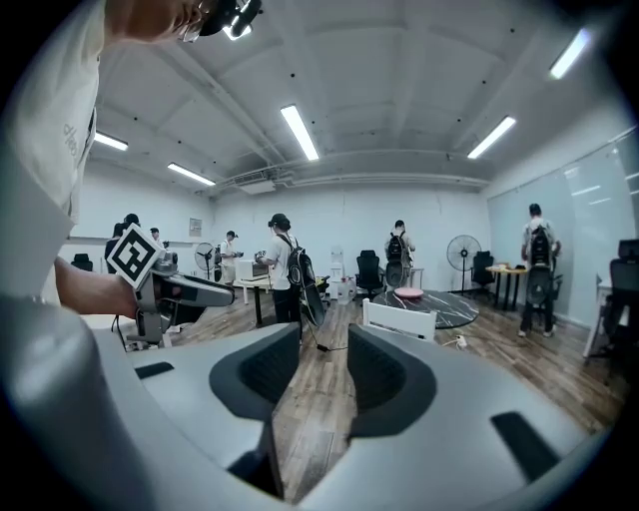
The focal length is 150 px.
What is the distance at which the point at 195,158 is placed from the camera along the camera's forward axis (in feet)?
8.771

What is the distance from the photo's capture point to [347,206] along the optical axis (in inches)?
140.57

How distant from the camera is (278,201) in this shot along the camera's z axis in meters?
4.010

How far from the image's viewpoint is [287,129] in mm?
2490

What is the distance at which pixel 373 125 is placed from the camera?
250.4 centimetres

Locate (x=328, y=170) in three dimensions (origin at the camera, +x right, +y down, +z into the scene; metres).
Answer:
(0.184, -2.125, 3.545)

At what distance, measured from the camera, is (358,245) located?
3.483 metres

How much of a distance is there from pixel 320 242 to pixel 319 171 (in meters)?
1.833

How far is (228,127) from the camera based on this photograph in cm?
210.8

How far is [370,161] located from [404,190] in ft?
3.616

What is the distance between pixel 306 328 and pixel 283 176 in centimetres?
333.9

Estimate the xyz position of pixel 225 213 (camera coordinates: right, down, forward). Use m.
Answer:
(-3.235, -1.368, 4.478)

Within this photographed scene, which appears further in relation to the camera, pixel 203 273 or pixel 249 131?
pixel 203 273

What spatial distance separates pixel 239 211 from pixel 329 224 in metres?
2.951

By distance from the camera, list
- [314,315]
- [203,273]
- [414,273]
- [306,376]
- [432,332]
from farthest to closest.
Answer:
[203,273], [414,273], [314,315], [306,376], [432,332]

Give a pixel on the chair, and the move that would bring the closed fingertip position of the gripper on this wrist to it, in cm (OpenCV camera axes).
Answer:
[399, 320], offset (36.0, 25.0, 50.0)

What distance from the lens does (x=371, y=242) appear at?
3418 mm

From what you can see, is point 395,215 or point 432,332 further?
point 395,215
